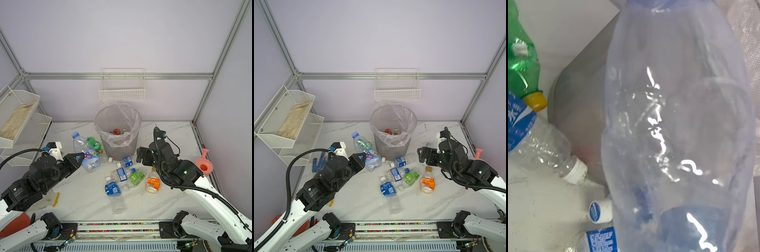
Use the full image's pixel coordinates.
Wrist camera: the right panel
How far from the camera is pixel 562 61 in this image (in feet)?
1.589

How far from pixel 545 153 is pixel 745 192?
0.303 meters

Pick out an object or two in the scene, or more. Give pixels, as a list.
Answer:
- bottle (673,106)

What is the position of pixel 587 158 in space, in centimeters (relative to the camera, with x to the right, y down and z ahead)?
(-6.1, 4.3, 40.6)

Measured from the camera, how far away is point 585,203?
428mm

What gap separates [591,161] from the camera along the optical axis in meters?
0.407

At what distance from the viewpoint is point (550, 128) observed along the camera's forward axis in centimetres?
36.8

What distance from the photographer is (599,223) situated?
427mm

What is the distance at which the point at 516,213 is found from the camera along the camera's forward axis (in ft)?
1.208

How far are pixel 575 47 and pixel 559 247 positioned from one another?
301 mm

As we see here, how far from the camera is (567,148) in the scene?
1.246ft

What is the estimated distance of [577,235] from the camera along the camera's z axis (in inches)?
15.63

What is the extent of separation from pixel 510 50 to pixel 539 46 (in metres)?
0.065

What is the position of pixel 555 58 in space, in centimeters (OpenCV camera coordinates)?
(-11.8, -10.0, 47.7)

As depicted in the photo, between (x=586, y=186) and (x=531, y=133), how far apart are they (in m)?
0.129
